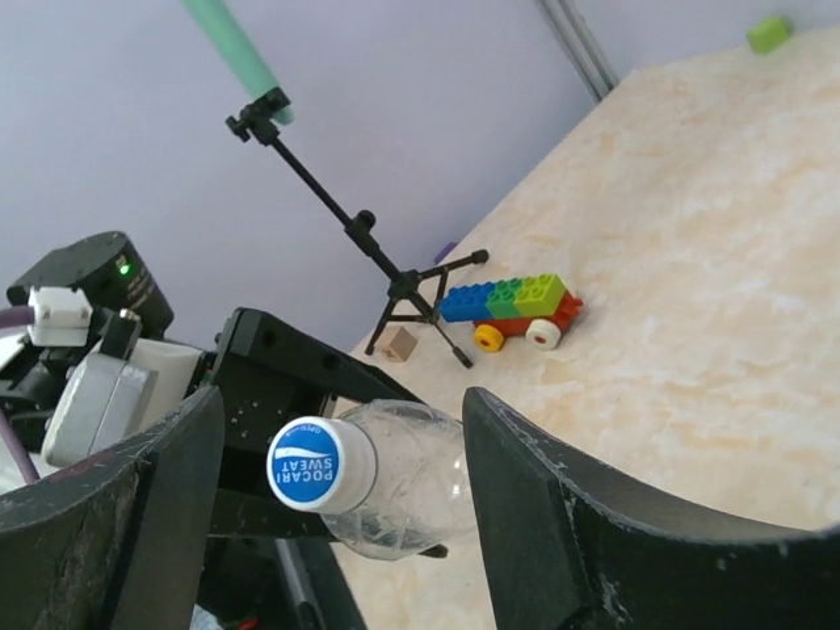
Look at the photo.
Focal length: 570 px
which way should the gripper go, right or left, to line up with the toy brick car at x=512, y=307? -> Right
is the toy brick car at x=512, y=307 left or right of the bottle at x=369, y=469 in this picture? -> Right
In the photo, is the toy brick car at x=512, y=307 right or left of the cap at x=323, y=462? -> Right
